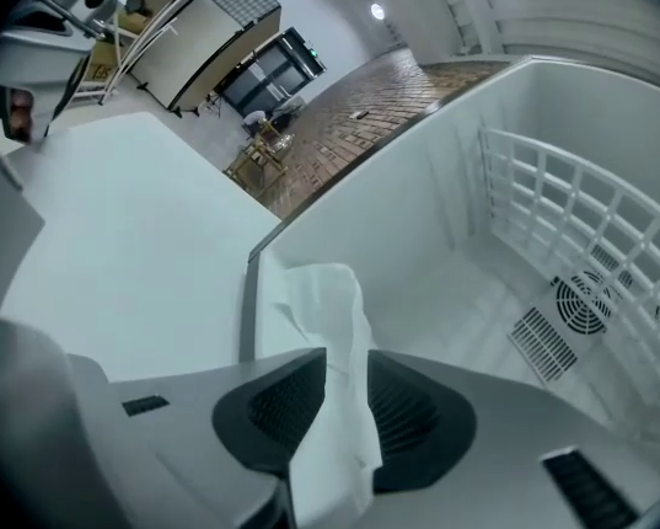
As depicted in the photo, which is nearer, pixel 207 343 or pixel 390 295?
pixel 207 343

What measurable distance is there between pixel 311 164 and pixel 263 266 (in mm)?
1320

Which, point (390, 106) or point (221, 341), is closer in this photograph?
point (221, 341)

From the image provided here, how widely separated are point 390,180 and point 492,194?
0.155m

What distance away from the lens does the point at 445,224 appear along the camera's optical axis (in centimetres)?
19.4

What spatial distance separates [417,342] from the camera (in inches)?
8.68

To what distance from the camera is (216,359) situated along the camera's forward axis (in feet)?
0.426

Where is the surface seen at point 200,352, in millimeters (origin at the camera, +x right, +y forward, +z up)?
(-100, 123, -68)

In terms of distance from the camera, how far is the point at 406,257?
212mm

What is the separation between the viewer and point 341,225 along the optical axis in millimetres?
172

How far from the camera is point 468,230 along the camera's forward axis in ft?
0.684

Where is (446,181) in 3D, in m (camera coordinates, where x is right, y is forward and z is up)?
(0.120, 0.161, 0.087)

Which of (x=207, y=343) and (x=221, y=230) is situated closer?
(x=207, y=343)

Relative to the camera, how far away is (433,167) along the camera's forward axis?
151 millimetres

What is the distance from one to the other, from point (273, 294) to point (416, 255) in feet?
0.551

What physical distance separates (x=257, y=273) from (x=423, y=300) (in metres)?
0.214

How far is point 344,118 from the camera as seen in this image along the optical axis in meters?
1.421
